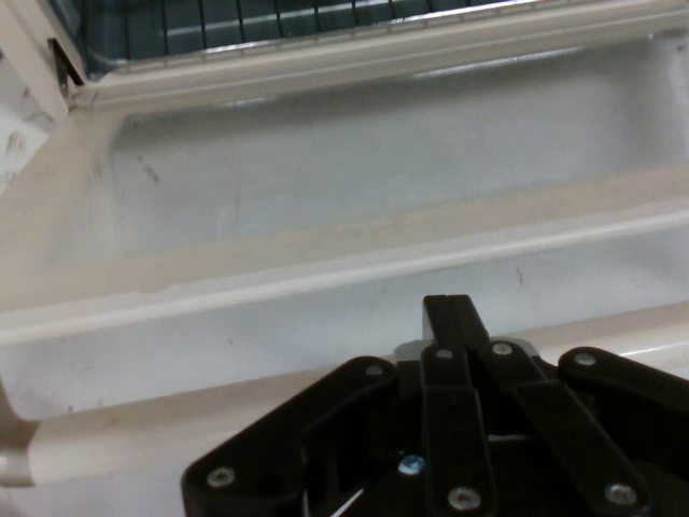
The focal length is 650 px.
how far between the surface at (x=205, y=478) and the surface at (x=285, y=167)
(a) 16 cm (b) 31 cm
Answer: b
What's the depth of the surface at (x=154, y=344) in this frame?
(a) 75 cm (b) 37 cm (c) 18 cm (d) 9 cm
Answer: b
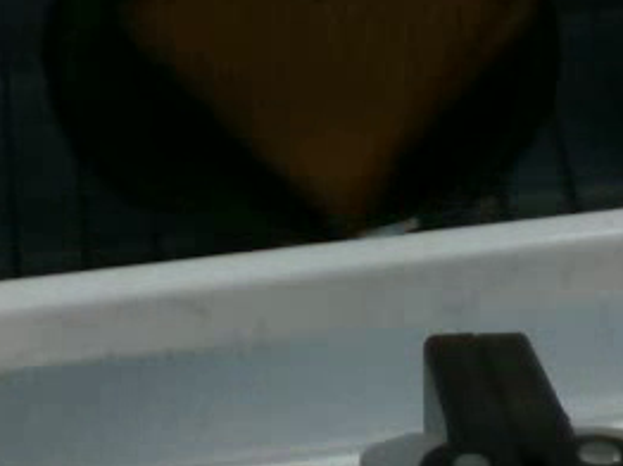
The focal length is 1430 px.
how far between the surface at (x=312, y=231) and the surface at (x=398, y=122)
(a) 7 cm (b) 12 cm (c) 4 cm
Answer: c
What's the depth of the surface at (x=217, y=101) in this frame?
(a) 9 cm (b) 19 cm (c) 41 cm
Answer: c
